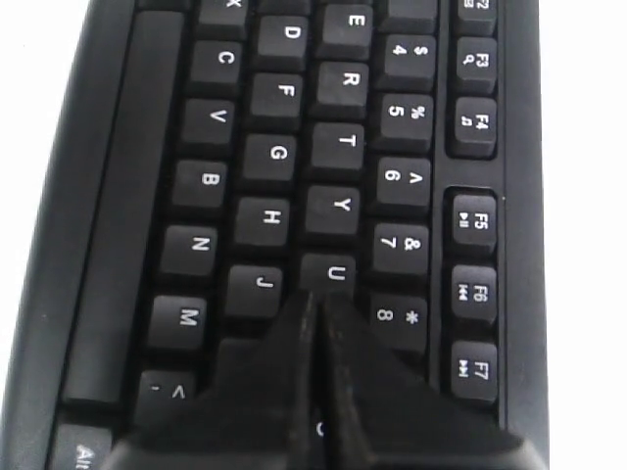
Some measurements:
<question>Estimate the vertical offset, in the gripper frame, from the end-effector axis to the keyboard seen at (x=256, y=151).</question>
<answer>Up 0.043 meters.</answer>
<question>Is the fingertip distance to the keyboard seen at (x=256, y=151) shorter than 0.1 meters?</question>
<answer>Yes.</answer>
